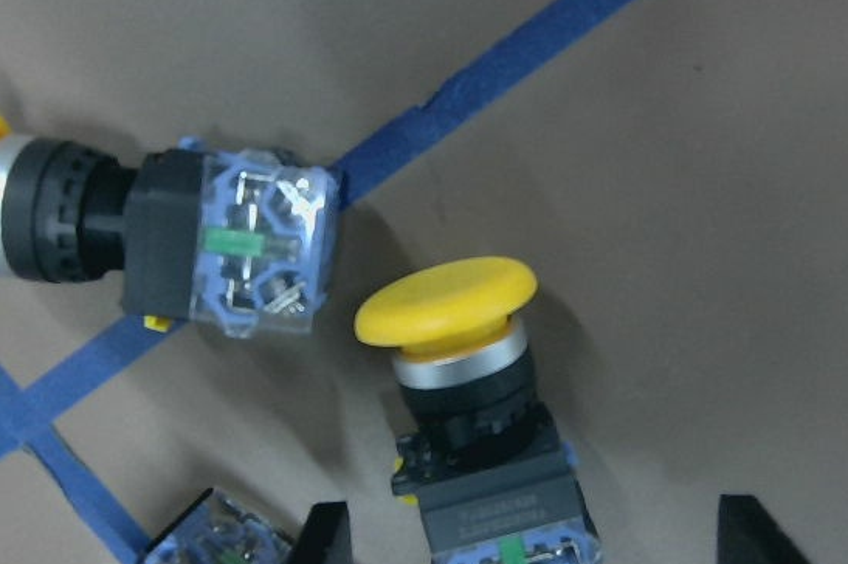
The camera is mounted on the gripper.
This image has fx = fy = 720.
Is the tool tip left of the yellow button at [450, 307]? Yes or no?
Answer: No.
